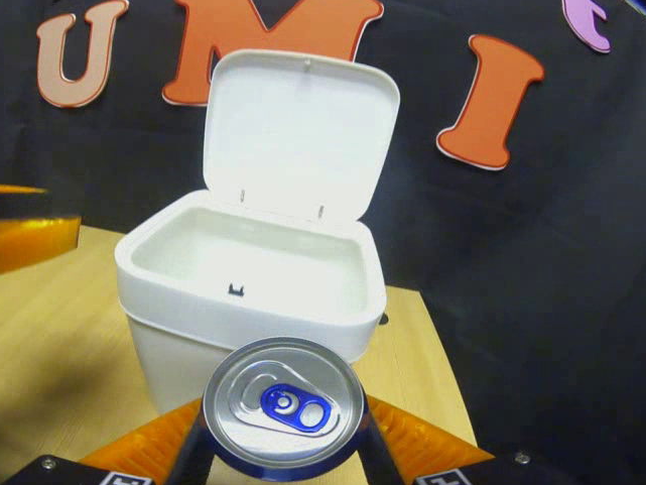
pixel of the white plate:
no white plate visible
the bin at (247,317) depth from viewpoint:
18 centimeters
Distance (point (347,63), point (239,308)):
25 centimeters
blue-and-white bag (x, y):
not in frame
pop can position in the image:
(284,408)
